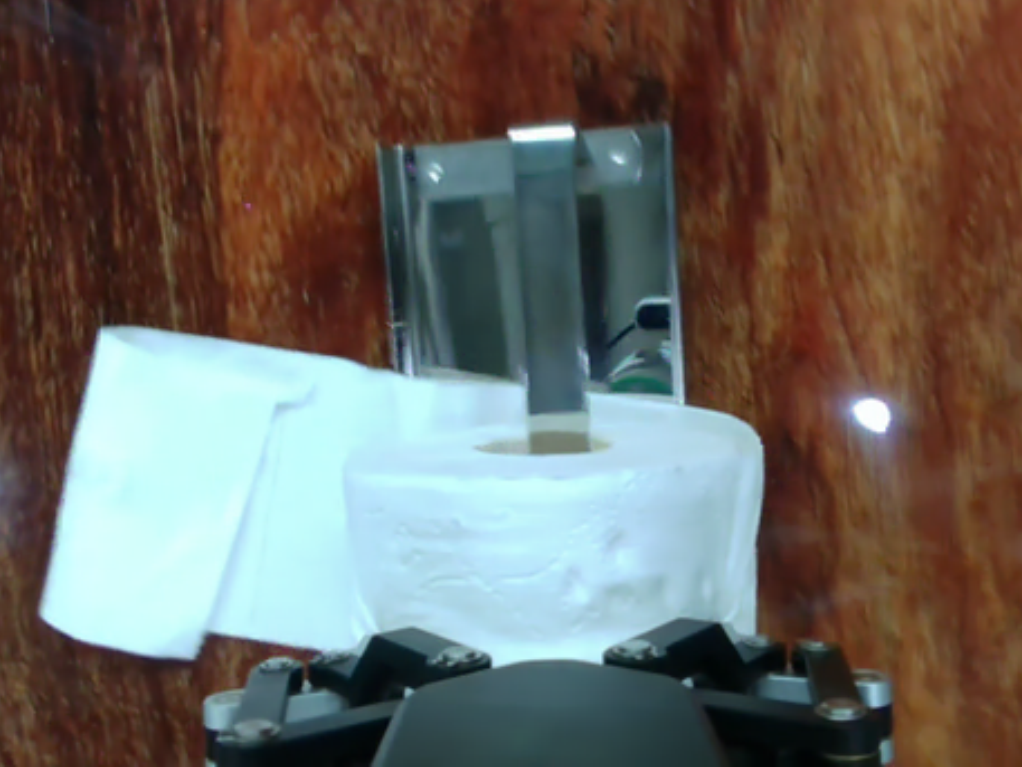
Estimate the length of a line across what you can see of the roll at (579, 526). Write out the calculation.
Actual span ≈ 9.5 cm
Endpoints: (347, 516), (756, 535)
Span in pixels = √((756 - 347)² + (535 - 516)²) = 409 px
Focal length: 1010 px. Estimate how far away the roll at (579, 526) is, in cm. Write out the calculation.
Depth = focal length · actual span / span in pixels = 1010 · 9.5 / 409 = 23.5 cm
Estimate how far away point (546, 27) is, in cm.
36.2
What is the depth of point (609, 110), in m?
0.36
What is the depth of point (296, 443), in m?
0.36
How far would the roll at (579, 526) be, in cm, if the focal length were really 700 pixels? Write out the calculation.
Depth = focal length · actual span / span in pixels = 700 · 9.5 / 409 = 16.3 cm
